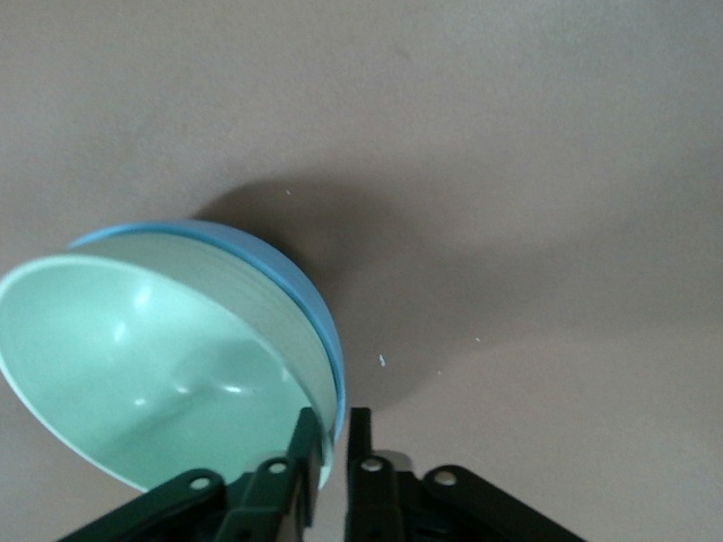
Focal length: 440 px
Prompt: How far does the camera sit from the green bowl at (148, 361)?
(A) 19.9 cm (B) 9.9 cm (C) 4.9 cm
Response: (A)

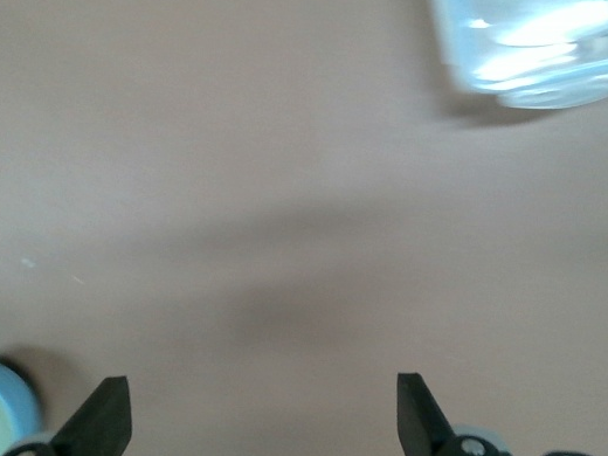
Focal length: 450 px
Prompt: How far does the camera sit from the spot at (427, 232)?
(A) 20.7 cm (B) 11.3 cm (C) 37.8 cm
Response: (C)

